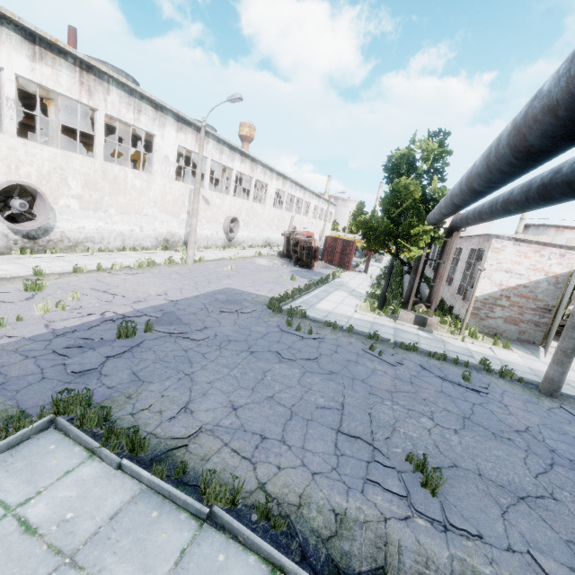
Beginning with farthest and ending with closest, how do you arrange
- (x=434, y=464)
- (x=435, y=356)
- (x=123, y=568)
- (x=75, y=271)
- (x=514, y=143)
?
(x=75, y=271)
(x=435, y=356)
(x=434, y=464)
(x=123, y=568)
(x=514, y=143)

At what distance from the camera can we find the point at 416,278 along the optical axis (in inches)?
544

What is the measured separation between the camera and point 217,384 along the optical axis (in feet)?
21.4

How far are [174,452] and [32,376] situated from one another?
11.7 ft

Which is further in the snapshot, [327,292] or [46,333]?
[327,292]

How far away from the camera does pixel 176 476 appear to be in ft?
13.6

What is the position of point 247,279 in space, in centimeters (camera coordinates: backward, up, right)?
(-1767, 47, -246)

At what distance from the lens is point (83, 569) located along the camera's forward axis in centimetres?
297

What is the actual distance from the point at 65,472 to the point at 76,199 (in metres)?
16.6

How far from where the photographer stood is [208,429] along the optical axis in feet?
16.9

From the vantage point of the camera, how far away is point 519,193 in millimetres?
5281

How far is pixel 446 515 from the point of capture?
424cm

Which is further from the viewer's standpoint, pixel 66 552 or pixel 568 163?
pixel 568 163

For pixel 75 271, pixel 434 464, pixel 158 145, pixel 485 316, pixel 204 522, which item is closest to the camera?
pixel 204 522

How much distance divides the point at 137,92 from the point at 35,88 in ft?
16.6

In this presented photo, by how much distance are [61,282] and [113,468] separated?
1010 centimetres

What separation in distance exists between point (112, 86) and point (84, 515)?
20.5m

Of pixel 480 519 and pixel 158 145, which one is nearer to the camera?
pixel 480 519

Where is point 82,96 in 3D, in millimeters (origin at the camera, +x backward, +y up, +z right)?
(-15031, 9982, -10733)

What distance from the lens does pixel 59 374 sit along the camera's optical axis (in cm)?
592

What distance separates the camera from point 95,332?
779 centimetres

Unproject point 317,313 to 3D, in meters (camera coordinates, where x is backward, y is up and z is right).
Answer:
(-13.37, -1.19, 1.40)

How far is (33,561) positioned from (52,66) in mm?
19032
